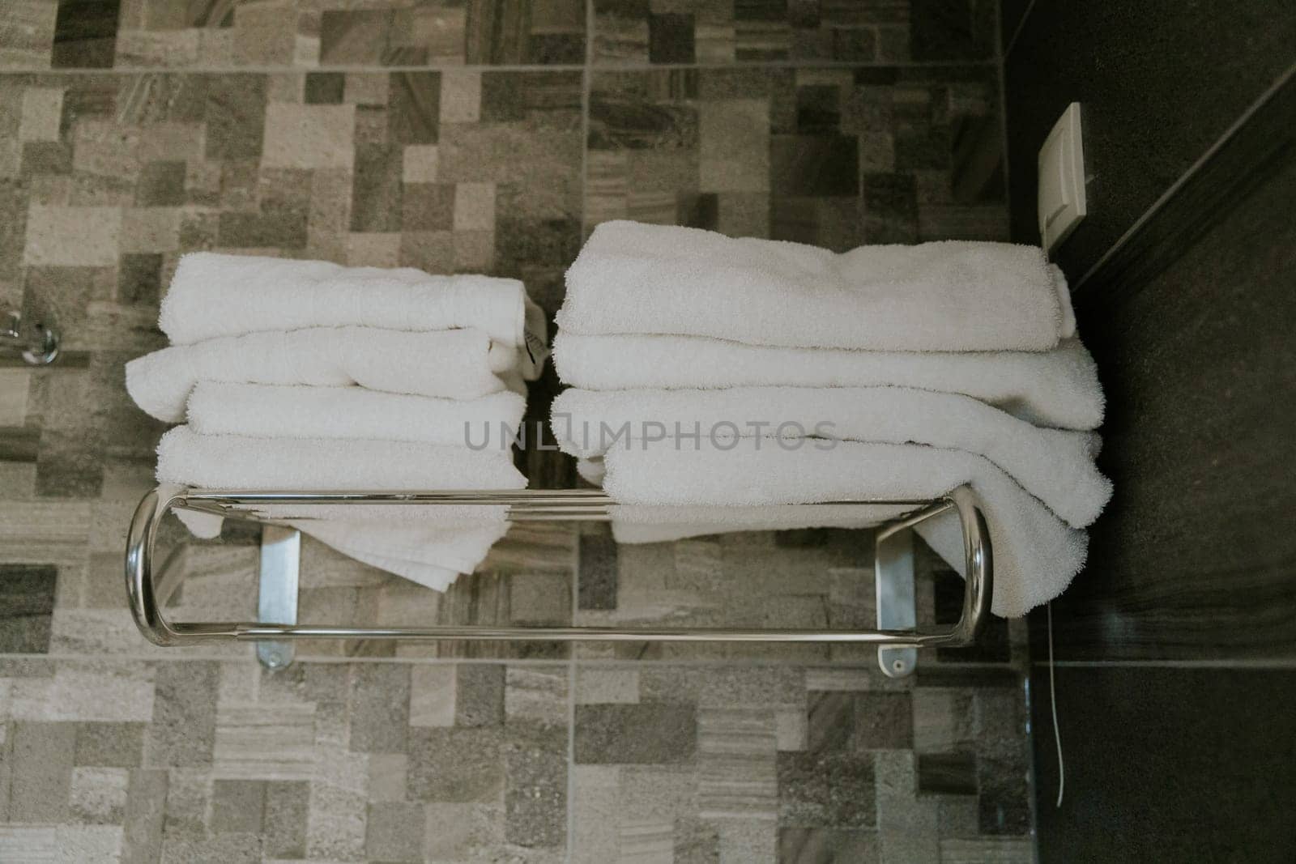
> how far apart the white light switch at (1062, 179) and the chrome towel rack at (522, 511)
0.401 metres
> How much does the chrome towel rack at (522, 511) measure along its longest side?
0.521 metres
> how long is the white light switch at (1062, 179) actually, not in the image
0.095 metres
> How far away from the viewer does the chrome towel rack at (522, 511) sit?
0.723 metres
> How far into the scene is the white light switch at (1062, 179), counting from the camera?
0.730 metres
